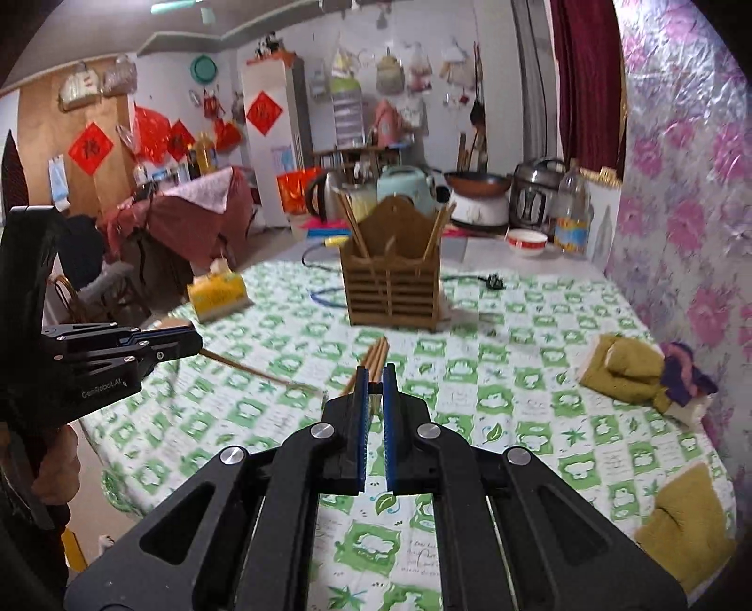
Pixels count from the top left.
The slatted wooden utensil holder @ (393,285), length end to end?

8.1 inches

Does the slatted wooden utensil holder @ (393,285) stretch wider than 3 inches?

yes

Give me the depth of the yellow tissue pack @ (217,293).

20.1 inches

